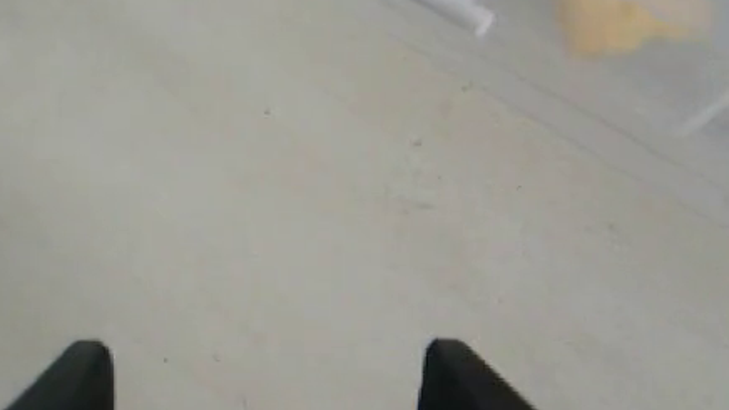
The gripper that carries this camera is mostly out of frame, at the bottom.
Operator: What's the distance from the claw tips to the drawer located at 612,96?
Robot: 0.303 metres.
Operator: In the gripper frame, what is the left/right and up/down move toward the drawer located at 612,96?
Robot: 0.155 metres to the right, then 0.024 metres down.
